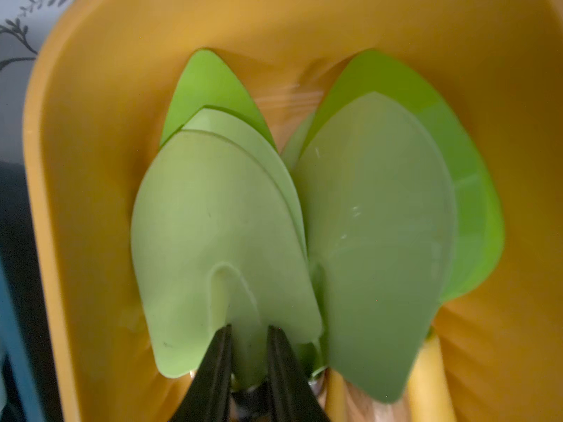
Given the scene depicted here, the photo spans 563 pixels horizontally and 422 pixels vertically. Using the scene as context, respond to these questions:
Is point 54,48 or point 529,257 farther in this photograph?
point 529,257

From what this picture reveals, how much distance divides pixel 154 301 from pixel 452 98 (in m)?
0.146

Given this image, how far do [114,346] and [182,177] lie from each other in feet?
0.207

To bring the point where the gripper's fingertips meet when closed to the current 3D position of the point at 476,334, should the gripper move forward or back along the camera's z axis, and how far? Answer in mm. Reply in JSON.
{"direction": "forward", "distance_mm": 21}

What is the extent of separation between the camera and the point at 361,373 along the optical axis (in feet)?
0.273

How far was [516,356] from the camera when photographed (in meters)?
0.102

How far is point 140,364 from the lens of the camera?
0.303 feet

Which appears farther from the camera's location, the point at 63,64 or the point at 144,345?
the point at 144,345

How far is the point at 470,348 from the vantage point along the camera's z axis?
0.120 m

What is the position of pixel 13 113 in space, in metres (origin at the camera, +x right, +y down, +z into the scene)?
(-0.152, -0.051, 0.114)

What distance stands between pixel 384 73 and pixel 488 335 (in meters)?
0.110

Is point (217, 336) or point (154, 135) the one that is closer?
point (217, 336)

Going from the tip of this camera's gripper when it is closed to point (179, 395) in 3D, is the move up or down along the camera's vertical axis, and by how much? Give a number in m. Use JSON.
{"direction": "down", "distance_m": 0.040}

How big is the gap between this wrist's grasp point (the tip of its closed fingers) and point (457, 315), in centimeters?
9.8

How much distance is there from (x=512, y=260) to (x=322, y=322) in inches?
2.83

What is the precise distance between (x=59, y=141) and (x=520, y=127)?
14.9cm

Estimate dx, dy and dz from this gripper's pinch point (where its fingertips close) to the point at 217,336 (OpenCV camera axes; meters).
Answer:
(-0.011, -0.009, -0.015)

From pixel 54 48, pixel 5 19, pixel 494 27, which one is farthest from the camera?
pixel 5 19

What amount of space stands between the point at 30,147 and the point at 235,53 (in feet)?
0.259

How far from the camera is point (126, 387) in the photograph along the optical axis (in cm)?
8.4

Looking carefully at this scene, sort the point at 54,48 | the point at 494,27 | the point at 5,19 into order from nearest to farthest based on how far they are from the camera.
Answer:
the point at 54,48 → the point at 494,27 → the point at 5,19

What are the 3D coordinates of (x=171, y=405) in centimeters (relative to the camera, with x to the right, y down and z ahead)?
(-5.4, 8.9, 11.2)

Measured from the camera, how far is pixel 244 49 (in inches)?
3.81

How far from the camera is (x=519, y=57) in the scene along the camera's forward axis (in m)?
0.084

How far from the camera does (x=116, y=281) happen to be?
0.083 metres

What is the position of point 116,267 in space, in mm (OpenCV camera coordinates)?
(-63, 20, 84)

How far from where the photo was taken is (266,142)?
3.53 inches
